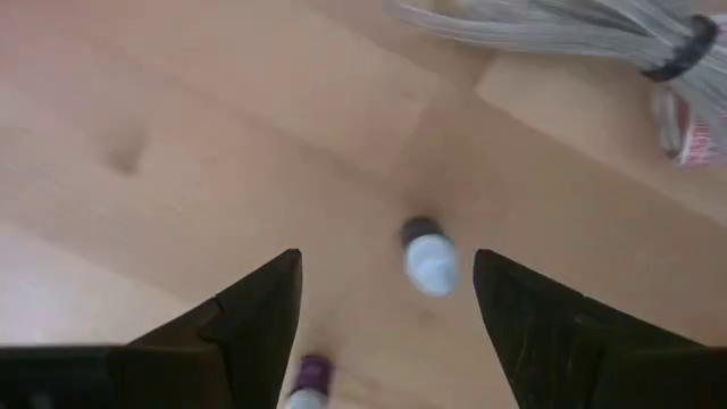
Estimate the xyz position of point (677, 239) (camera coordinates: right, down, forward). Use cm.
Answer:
(13.8, 1.4, 15.9)

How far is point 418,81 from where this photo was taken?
146 millimetres

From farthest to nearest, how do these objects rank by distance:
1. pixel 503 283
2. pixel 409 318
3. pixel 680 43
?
pixel 409 318 → pixel 680 43 → pixel 503 283

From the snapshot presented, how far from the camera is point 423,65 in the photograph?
0.144 metres

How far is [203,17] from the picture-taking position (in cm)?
14.2

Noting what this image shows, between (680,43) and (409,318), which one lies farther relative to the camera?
(409,318)

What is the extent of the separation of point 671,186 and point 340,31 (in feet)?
0.499

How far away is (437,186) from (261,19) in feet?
0.317

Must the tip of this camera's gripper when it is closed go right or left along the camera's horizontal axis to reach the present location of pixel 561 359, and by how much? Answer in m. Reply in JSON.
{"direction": "right", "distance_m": 0.025}

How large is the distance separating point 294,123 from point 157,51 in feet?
0.200

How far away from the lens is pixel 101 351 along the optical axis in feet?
0.114

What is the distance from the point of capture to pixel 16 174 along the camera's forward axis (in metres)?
0.160

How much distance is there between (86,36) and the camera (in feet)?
0.475

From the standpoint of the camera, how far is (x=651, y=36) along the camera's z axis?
13.1 cm

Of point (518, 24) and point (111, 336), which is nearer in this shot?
point (518, 24)

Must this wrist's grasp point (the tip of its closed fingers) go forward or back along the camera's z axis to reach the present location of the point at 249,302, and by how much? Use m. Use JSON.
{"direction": "back", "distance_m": 0.040}

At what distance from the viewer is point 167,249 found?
0.547 feet

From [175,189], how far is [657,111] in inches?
7.90

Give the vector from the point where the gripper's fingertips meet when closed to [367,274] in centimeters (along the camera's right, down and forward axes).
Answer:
(-0.9, 1.3, 5.8)

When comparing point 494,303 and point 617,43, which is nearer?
point 494,303

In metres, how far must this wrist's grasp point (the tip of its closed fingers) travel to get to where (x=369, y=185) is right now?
0.055

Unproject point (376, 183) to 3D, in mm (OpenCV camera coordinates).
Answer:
(6, -10, 156)

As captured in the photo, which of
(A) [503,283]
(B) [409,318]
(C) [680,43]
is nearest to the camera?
(A) [503,283]

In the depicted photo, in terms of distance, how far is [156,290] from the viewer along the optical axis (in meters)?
0.172

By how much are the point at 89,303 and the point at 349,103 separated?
157mm

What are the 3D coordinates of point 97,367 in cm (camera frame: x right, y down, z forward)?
(-2.5, 1.5, 3.5)
